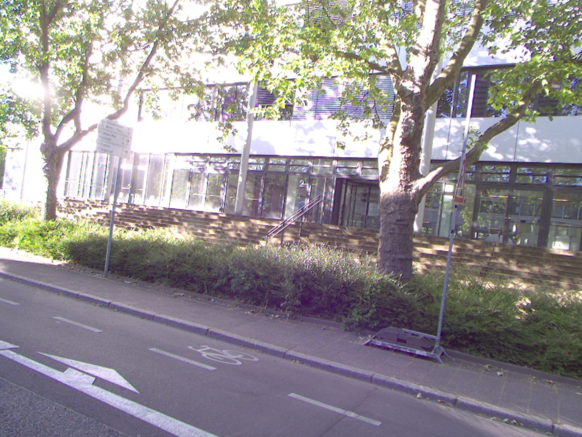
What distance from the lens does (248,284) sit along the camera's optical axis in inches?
367

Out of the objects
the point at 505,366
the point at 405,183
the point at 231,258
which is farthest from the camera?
the point at 231,258

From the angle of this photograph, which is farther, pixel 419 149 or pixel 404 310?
pixel 419 149

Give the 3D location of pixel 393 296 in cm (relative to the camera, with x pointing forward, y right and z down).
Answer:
(832, 173, 128)

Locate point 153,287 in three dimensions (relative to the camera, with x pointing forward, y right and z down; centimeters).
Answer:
(1048, -311, 149)

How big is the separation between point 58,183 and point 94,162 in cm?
1851

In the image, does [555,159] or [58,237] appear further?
[555,159]

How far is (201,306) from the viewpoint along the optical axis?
912cm

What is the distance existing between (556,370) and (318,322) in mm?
3631

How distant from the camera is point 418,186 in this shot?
29.2 feet

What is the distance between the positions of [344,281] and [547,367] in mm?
3228

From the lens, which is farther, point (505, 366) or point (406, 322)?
point (406, 322)

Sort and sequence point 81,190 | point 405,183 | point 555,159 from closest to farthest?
point 405,183 → point 555,159 → point 81,190

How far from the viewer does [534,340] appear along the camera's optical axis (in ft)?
24.4

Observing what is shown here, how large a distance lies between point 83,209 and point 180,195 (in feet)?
20.7

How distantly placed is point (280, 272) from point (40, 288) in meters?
4.87

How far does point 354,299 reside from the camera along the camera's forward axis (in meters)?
8.41

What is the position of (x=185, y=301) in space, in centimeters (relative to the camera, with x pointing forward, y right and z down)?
(933, -211, 160)

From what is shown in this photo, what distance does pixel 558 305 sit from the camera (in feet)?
26.8

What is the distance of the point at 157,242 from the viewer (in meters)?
11.9

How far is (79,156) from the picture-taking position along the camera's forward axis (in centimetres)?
3249

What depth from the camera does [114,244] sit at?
11824 mm

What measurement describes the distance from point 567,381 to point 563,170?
18373mm
